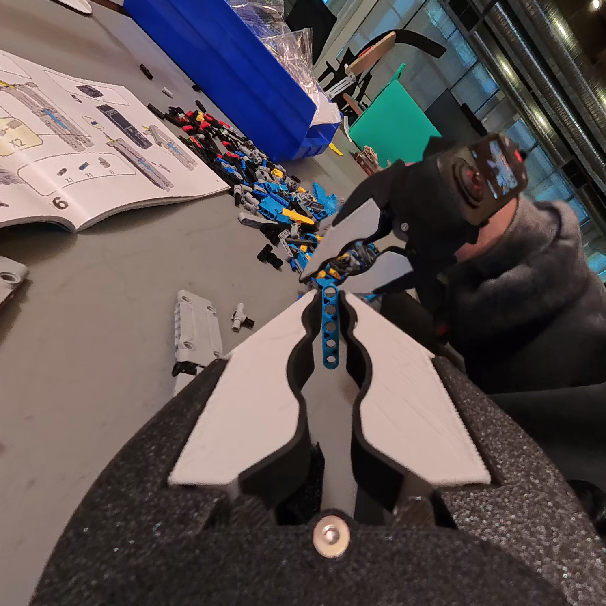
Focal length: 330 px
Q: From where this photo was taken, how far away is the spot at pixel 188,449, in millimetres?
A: Roughly 70 mm
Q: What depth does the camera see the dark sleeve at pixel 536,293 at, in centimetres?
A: Roughly 28.6 cm
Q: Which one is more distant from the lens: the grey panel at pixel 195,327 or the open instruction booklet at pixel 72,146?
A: The open instruction booklet
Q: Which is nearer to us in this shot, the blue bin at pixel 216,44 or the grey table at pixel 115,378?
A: The grey table
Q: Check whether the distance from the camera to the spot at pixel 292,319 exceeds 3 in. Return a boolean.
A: True
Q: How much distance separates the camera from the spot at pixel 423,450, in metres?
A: Roughly 0.065 m
